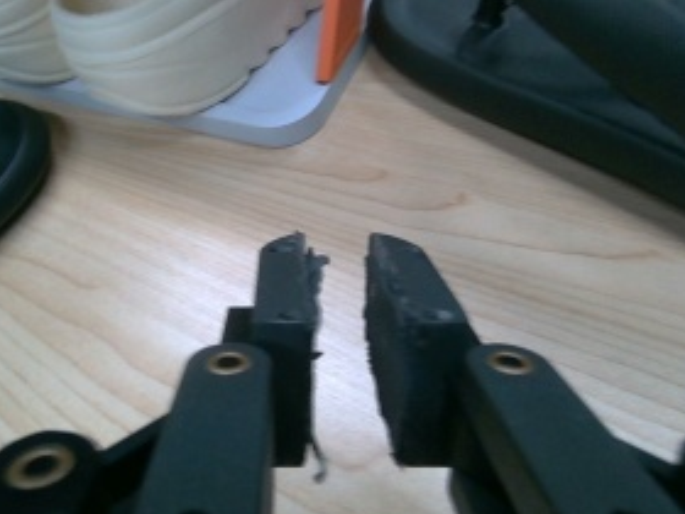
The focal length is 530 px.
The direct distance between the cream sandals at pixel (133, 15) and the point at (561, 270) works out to 184 mm.
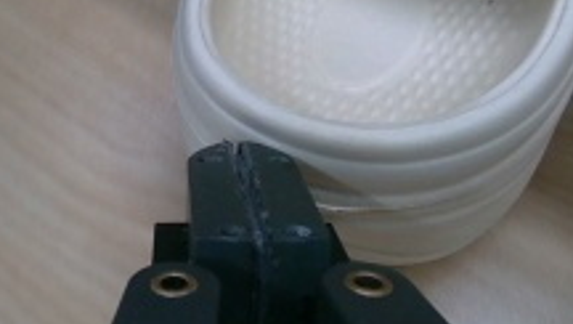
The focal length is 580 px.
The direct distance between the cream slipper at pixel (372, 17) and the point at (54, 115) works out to 105 mm.
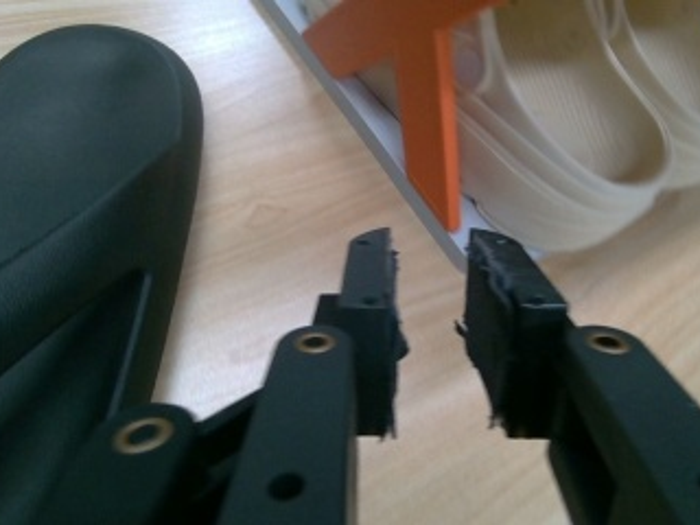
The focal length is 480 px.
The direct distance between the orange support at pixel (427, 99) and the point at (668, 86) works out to 129 mm.
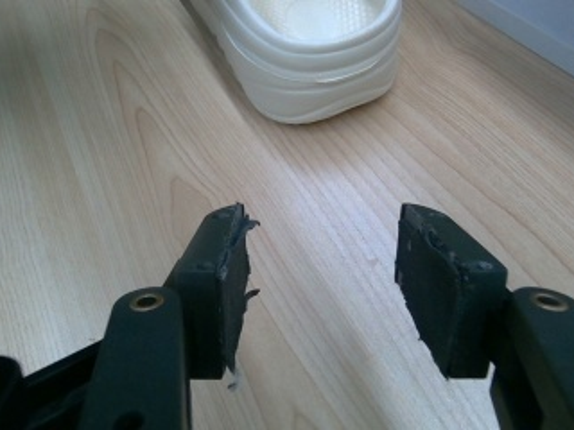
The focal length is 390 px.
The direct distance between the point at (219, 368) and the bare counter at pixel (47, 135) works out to 217 mm.
